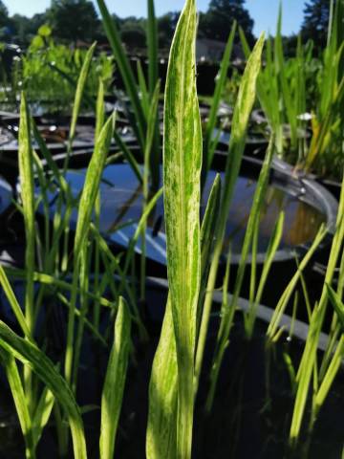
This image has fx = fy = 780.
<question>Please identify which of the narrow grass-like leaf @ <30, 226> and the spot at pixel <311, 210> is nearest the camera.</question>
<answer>the narrow grass-like leaf @ <30, 226></answer>
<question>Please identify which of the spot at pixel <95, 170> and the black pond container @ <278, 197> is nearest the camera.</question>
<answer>the spot at pixel <95, 170></answer>
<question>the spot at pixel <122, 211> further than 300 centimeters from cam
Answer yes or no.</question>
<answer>no</answer>
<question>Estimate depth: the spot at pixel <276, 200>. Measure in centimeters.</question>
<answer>164.0 centimeters</answer>
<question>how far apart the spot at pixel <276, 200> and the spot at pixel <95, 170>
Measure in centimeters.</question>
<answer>88.2 centimeters</answer>
